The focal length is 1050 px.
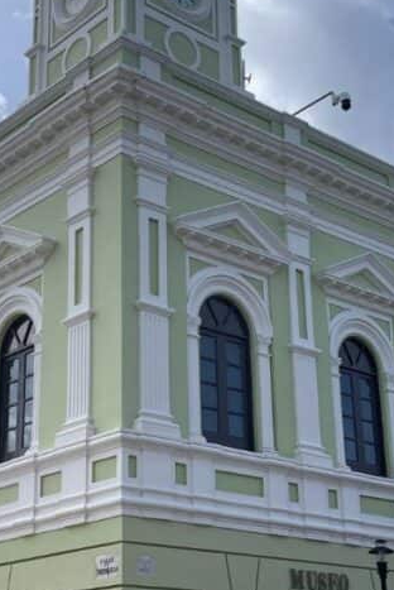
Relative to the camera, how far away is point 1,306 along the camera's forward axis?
1689cm

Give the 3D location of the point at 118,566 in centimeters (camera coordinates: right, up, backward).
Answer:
(-100, -343, -1301)

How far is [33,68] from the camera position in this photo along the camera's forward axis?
2000 centimetres

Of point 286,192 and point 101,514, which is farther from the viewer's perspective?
point 286,192

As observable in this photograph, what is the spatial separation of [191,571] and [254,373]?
359 cm

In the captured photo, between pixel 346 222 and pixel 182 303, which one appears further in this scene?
pixel 346 222

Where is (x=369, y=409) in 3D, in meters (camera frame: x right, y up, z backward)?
(2.93, -1.95, -17.80)

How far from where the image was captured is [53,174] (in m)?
16.7

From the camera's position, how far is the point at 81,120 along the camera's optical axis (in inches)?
637

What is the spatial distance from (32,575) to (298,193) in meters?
7.79

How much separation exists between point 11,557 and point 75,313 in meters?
3.63

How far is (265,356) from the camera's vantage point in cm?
1622

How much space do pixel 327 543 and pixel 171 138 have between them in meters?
6.61

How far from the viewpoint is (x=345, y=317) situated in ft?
58.6

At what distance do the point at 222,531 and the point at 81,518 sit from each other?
199cm

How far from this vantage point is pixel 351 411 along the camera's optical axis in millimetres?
17426

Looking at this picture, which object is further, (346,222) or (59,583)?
(346,222)

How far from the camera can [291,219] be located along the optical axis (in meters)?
17.6

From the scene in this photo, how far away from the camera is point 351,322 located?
58.9ft

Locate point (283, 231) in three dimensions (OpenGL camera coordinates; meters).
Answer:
(1.42, 1.03, -17.48)

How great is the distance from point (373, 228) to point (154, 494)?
25.3ft
